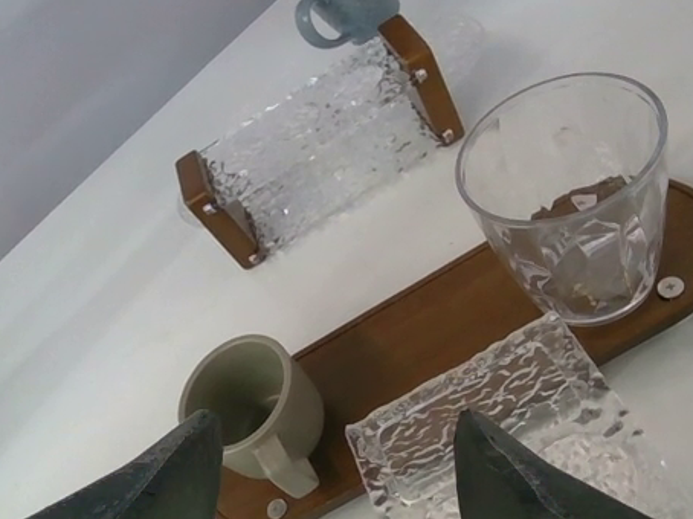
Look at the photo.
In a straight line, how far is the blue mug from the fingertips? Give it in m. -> 0.415 m
